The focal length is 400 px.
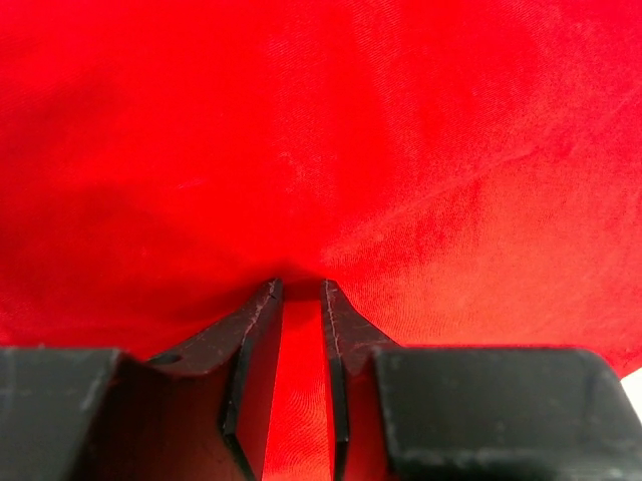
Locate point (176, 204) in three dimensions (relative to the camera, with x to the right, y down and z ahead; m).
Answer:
(-0.043, -0.012, 0.122)

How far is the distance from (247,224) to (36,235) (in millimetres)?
62

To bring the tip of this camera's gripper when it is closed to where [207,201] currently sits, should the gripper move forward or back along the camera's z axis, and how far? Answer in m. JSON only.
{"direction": "back", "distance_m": 0.024}

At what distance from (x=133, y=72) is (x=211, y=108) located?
0.022 metres

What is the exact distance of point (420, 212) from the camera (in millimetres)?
149

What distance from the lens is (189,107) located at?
0.112 meters

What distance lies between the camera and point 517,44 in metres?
0.131

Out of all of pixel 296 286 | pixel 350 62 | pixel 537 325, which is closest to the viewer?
pixel 350 62

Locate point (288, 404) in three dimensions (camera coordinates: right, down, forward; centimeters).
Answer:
(-1.1, 7.0, 17.2)

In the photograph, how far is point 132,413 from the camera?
4.2 centimetres

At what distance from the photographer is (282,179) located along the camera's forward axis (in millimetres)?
129

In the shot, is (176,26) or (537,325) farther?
(537,325)

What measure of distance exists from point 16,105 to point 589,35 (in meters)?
0.180

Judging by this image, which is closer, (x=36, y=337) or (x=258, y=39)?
(x=258, y=39)

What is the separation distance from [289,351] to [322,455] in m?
0.067

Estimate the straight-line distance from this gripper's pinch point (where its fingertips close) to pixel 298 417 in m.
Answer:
0.067

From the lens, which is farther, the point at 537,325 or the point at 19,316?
the point at 537,325

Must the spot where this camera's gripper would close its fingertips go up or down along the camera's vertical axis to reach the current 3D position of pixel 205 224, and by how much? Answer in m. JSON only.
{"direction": "up", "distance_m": 0.023}

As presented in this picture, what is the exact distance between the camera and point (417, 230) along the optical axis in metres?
0.153

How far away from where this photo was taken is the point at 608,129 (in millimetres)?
157

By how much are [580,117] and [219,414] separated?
0.544ft

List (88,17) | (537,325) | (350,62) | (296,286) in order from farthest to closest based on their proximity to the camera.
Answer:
(537,325), (296,286), (350,62), (88,17)

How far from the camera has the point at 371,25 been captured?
0.116 m

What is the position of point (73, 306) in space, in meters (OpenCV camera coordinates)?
(-0.078, 0.020, 0.127)

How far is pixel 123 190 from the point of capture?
0.116 metres

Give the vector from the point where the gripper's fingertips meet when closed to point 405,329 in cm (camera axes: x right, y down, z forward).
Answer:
(4.6, 2.1, 2.3)

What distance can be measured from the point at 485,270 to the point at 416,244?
0.039 m
